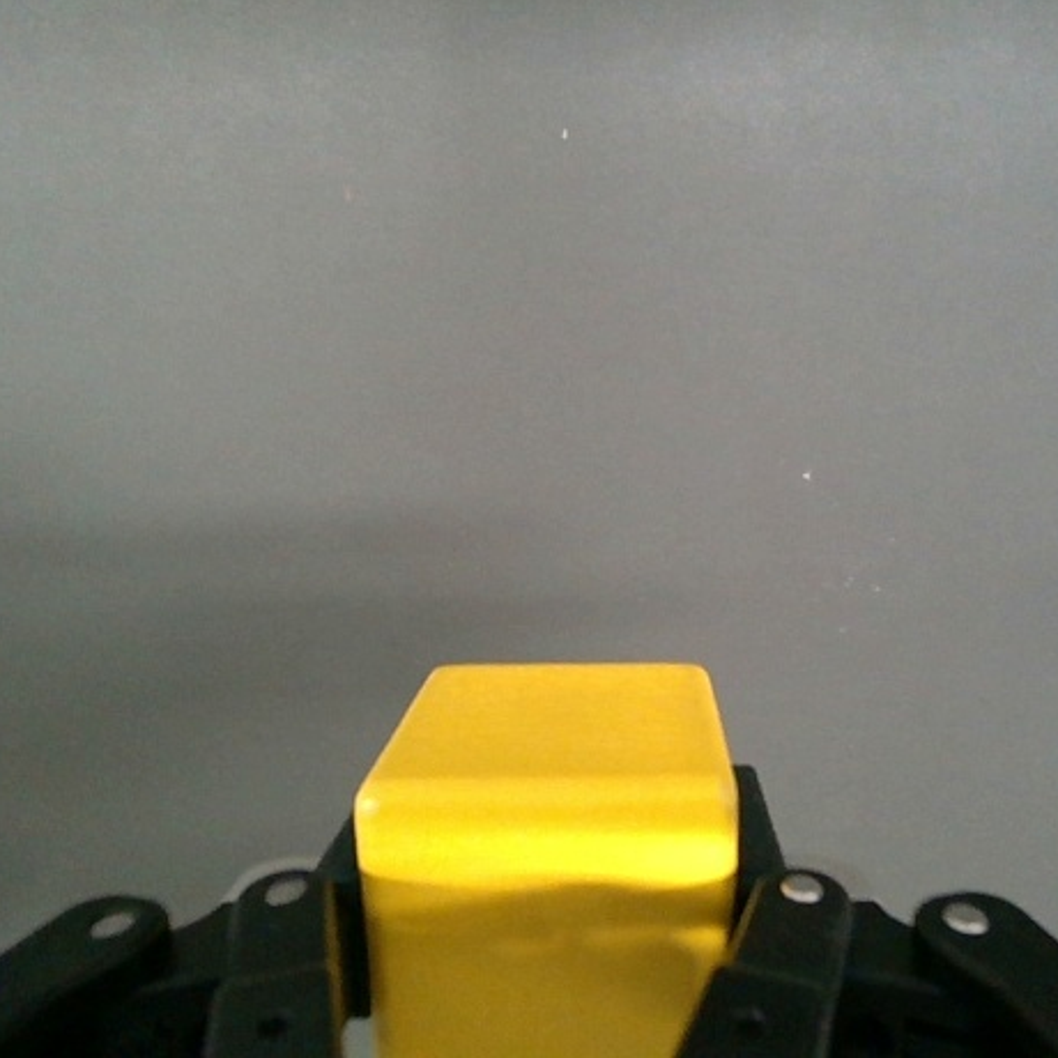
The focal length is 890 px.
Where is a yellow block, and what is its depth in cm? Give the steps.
Pixel: (546, 810)
Edges: (359, 861), (734, 861)
Apparent size = 734 - 359 = 375 px
Actual size ≈ 4.6 cm
Depth = focal length × actual size / apparent size = 890 × 4.6 / 375 = 10.9 cm
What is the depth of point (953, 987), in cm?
10.0
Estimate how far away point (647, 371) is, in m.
0.51
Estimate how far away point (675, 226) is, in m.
0.49
